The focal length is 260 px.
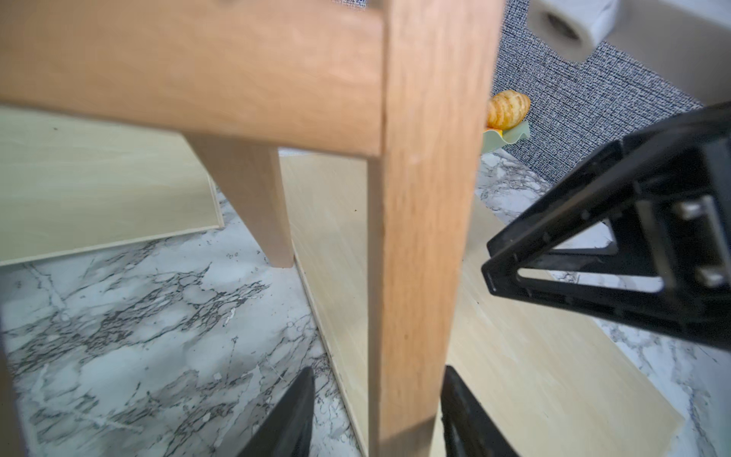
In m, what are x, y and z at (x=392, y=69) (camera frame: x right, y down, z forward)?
(0.003, -0.024, 0.039)

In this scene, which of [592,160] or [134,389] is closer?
[592,160]

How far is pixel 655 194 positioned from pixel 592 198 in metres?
0.01

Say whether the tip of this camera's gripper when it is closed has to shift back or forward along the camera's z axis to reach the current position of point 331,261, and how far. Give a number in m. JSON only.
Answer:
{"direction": "forward", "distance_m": 0.165}

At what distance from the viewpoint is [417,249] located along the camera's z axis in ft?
0.17

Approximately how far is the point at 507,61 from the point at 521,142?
168mm

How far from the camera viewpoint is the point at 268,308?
0.22 m

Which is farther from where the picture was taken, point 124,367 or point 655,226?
point 124,367

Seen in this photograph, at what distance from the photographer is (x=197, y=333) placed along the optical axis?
0.19 metres

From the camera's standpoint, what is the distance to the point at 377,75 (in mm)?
40

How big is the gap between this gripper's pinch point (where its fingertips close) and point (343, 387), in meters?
0.11

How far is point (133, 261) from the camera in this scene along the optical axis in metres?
0.21

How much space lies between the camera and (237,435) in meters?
0.16

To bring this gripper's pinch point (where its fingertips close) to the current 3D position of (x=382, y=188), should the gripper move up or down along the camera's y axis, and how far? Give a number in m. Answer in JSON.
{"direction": "up", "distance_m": 0.058}

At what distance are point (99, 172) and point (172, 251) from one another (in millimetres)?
79

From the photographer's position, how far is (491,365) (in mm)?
235

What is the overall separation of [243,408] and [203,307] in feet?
0.27

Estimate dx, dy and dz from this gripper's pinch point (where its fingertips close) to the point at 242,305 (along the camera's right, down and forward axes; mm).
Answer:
(-110, 7, 119)

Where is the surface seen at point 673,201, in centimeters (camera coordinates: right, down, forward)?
(8.1, -0.8, 6.9)

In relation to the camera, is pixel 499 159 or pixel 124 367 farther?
pixel 499 159

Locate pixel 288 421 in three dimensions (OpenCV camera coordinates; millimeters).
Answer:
(-23, 48, 69)

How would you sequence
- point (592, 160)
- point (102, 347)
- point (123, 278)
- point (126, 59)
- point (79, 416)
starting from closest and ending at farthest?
point (126, 59) < point (592, 160) < point (79, 416) < point (102, 347) < point (123, 278)

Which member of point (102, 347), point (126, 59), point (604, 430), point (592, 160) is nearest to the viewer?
point (126, 59)

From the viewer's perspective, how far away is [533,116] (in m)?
0.56

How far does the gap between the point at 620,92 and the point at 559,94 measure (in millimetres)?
92

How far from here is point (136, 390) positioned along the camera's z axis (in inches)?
6.52

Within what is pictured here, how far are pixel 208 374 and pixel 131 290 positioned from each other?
0.09 meters
